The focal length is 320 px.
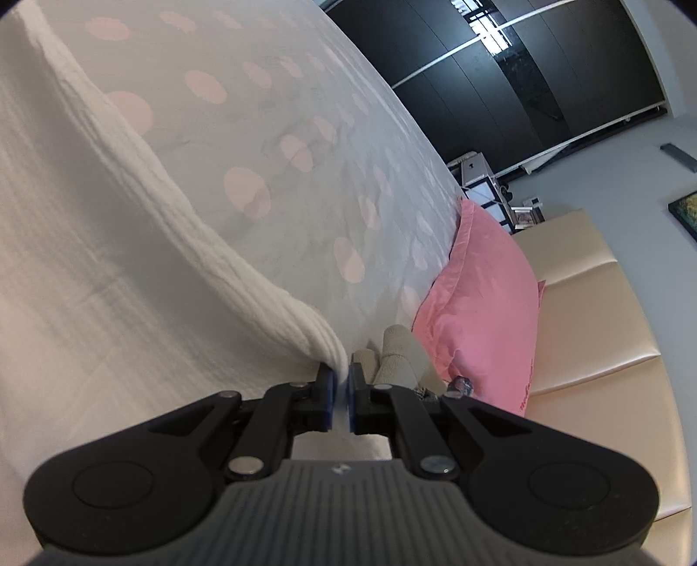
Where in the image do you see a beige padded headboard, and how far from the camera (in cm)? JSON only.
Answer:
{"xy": [610, 348], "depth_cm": 72.2}

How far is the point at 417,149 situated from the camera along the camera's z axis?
1042mm

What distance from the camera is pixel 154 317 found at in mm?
210

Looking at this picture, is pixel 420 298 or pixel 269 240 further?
pixel 420 298

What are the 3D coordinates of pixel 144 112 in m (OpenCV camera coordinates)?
(-0.221, -0.203, 0.272)

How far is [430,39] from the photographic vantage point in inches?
63.17

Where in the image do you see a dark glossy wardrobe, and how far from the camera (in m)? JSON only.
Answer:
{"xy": [522, 78], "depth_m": 1.564}

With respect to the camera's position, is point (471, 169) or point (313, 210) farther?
point (471, 169)

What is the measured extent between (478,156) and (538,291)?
40.25 inches

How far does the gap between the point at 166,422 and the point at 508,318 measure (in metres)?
0.779

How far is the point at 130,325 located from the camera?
215 mm

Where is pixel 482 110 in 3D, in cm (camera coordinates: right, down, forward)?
(95.5, -124.7, 182.3)

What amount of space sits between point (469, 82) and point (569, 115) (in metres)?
0.747

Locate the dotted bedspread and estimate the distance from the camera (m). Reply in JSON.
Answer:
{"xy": [304, 130], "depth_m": 0.516}

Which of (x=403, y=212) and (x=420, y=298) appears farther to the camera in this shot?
(x=403, y=212)

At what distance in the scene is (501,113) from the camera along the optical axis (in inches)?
70.38

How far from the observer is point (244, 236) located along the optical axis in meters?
0.344

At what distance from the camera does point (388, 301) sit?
1.744 feet

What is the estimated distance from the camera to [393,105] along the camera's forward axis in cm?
105.1

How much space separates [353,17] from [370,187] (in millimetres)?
1931

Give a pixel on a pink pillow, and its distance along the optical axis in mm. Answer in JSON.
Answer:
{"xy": [479, 296], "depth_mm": 686}
